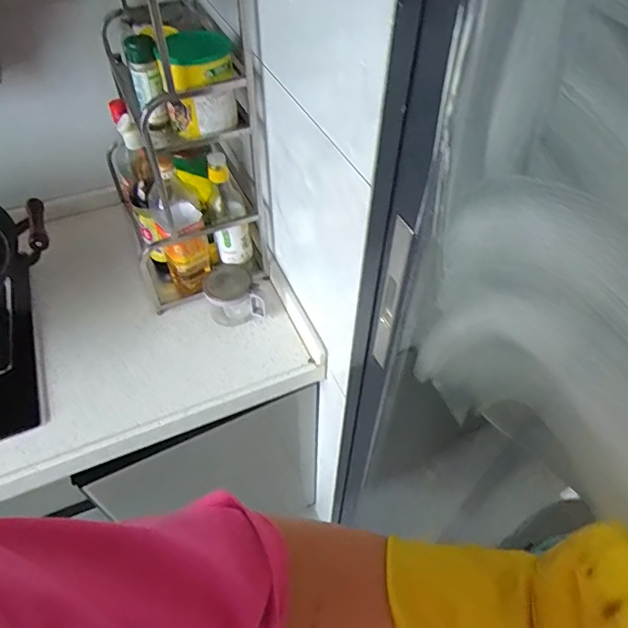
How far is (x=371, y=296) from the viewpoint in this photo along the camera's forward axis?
0.537 m

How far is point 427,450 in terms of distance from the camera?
3.926 ft

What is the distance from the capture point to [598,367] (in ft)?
0.917

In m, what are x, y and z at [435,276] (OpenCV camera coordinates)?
(0.104, -0.032, 0.414)

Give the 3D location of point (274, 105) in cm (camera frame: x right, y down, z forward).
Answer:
(-5.5, -29.1, 65.9)

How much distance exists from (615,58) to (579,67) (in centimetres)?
1.9

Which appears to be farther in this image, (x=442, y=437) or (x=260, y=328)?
(x=442, y=437)

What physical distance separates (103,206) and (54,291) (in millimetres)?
232

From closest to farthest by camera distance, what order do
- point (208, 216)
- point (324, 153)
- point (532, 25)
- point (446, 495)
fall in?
point (532, 25)
point (324, 153)
point (208, 216)
point (446, 495)

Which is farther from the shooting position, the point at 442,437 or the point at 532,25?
the point at 442,437

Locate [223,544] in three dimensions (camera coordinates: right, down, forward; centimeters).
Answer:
(-5.7, 14.6, 30.7)

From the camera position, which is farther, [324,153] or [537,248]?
[324,153]

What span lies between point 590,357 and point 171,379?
63.7cm

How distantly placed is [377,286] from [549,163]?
0.862 ft

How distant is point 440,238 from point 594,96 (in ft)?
0.546

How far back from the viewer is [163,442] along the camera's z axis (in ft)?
2.489

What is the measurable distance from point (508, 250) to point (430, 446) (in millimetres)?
967

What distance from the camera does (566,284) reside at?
0.278 meters

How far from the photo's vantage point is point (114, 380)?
0.776 metres

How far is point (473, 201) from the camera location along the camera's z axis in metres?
0.334

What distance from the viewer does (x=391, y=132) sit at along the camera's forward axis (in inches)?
15.49

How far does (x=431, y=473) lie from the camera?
1.201 meters

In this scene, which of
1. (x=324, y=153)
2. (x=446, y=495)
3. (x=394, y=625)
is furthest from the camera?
(x=446, y=495)
